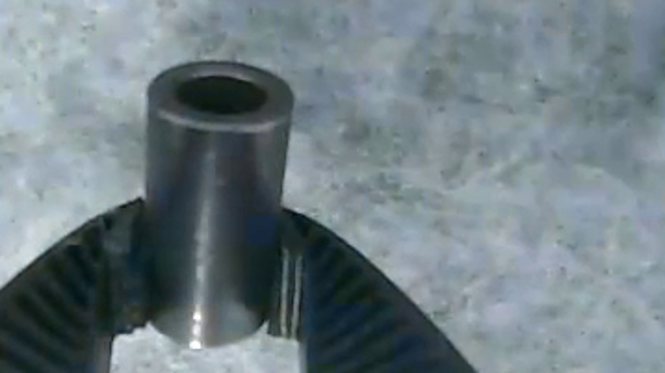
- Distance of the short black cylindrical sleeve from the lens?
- 10.7 cm
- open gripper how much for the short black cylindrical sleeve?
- 1.9 cm
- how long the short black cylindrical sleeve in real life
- 4.0 cm
